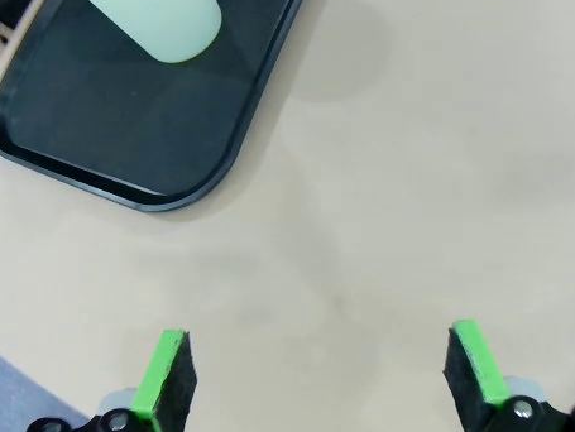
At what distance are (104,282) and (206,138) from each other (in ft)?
0.423

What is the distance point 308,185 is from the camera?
0.969 ft

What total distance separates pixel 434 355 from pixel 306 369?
0.079 meters

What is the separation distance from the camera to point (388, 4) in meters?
0.310

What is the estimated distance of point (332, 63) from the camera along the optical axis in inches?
12.17

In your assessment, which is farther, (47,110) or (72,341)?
(47,110)

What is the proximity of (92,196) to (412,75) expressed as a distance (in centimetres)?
25.2

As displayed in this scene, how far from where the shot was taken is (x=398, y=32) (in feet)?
0.997

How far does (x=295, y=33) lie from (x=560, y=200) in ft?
0.724

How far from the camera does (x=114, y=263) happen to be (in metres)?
0.317

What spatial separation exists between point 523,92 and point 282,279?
20.7 centimetres

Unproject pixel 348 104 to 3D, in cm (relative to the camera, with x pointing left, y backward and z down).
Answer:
(-4.0, -30.1, -7.6)

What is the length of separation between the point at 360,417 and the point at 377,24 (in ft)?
0.882

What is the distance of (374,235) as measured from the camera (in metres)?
0.280

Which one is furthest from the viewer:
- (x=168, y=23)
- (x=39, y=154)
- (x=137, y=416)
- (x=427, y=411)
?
(x=39, y=154)

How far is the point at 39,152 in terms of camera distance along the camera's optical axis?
35.0 centimetres

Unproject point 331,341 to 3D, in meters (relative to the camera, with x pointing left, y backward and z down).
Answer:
(-0.027, -0.274, 0.077)

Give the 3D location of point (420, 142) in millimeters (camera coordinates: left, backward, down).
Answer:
(-86, -285, -48)

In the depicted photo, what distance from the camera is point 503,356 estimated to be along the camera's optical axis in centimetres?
24.8

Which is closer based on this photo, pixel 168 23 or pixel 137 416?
pixel 137 416

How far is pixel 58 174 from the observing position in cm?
33.0

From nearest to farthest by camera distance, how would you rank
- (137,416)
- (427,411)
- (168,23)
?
(137,416) → (427,411) → (168,23)

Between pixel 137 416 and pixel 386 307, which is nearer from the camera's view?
pixel 137 416
